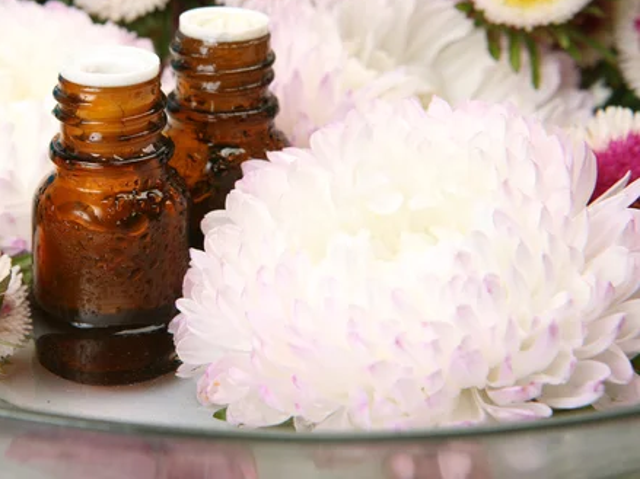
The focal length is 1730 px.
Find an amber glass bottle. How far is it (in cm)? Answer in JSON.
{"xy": [111, 224], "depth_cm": 27.5}
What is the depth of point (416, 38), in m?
0.355
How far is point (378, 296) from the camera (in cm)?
24.6
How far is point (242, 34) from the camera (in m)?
0.291
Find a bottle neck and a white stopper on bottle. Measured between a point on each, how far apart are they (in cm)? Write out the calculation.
Bottle neck: pixel (110, 123), depth ≈ 26.9 cm
White stopper on bottle: pixel (112, 67), depth ≈ 27.4 cm
Offset across the image ≈ 0.9 cm
Depth offset = 27.4 − 26.9 = 0.5 cm
Distance = √(offset across the image² + depth offset²) = √(0.9² + 0.5²) = 1.0 cm
